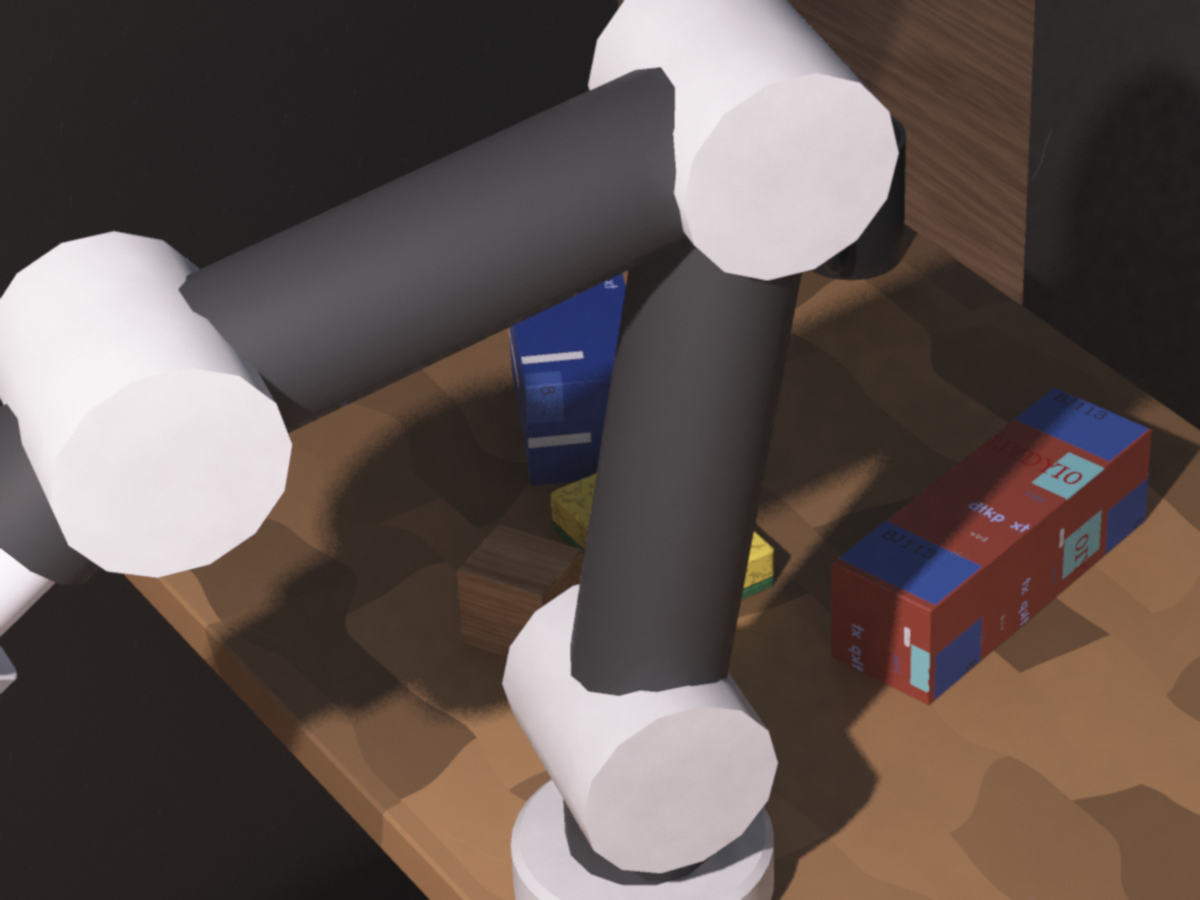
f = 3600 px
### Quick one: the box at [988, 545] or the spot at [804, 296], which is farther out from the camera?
Looks like the spot at [804, 296].

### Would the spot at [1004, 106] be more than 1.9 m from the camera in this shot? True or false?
True

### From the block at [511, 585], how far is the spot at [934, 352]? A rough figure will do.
Straight line: 0.4 m.

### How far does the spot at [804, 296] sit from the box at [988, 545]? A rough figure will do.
Roughly 0.3 m in a straight line.

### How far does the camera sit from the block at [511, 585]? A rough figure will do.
Roughly 1.9 m from the viewpoint.

